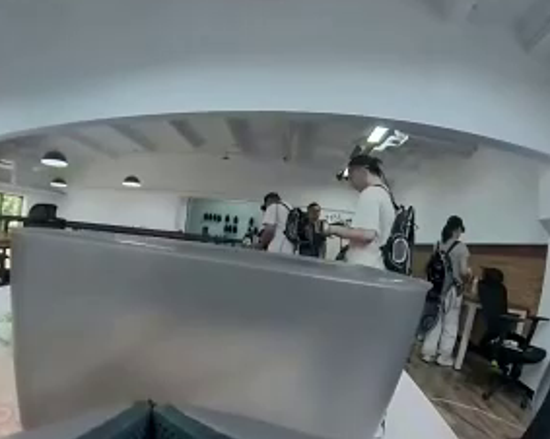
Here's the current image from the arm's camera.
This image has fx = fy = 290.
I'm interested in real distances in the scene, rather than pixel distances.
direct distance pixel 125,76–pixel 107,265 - 3.5m.
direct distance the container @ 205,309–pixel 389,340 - 0.1m.
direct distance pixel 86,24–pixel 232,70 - 1.9m.
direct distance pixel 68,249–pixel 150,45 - 3.5m.
